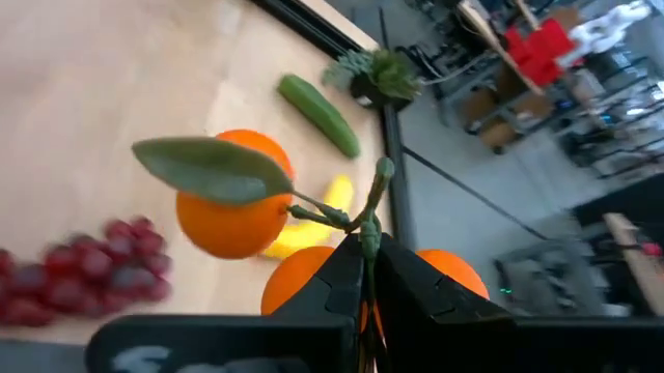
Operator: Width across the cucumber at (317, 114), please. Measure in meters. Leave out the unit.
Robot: 0.041
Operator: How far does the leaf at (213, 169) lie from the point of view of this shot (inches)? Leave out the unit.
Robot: 3.9
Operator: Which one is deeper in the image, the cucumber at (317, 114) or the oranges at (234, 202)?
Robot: cucumber
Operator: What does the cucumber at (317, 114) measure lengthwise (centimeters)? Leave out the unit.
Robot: 15.6
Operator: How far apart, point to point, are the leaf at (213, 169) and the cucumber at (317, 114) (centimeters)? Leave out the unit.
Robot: 40.7
